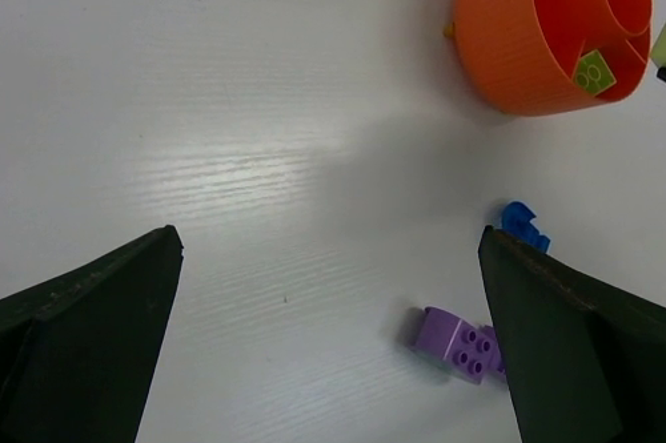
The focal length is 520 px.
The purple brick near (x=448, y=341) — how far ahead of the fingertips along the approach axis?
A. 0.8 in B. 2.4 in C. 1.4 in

B.

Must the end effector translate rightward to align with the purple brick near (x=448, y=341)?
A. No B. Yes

B.

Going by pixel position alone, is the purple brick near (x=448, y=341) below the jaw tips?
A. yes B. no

A.

